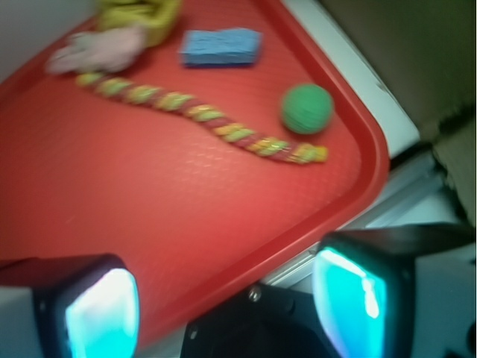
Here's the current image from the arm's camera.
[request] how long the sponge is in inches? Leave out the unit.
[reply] 2.9
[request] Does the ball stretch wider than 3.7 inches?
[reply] no
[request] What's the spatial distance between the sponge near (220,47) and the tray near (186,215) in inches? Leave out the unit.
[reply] 6.2
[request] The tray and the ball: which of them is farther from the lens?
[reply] tray
